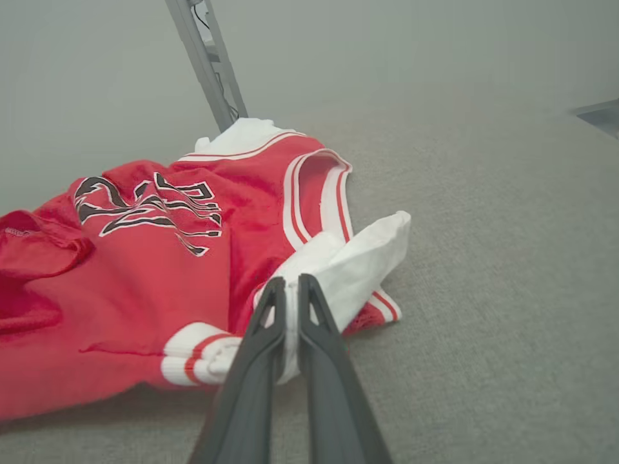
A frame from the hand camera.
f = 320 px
> Depth to pixel x=469, y=298, please.
A. 6.1 cm
B. 18.0 cm
C. 8.8 cm
D. 12.6 cm
B
> What's the z-distance of pixel x=493, y=160 from the camera?
A. 12.8 cm
B. 26.9 cm
B
> How far is pixel x=530, y=337 from where the picture was taken?
A. 15.9 cm
B. 10.2 cm
A
